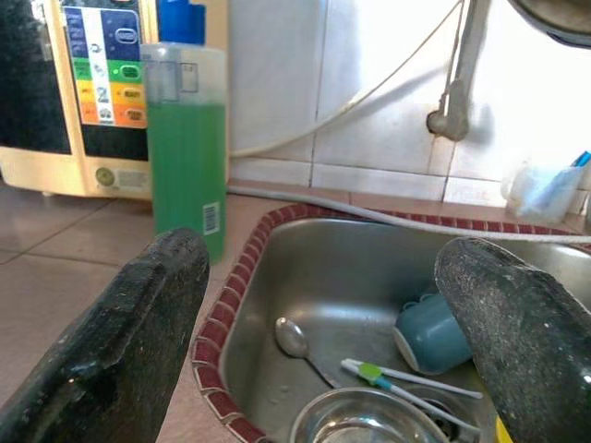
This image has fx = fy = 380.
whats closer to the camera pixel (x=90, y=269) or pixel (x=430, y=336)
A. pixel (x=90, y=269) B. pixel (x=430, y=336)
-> A.
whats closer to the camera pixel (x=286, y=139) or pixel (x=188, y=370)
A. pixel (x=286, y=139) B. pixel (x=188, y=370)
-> B.
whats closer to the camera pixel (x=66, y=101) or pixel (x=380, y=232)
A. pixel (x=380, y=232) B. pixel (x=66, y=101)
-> B.
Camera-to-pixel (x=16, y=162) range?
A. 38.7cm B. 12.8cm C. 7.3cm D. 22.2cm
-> A.
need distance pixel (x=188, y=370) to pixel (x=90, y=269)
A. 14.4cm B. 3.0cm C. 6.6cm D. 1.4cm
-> A.
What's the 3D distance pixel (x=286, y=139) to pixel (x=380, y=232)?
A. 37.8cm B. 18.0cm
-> B.
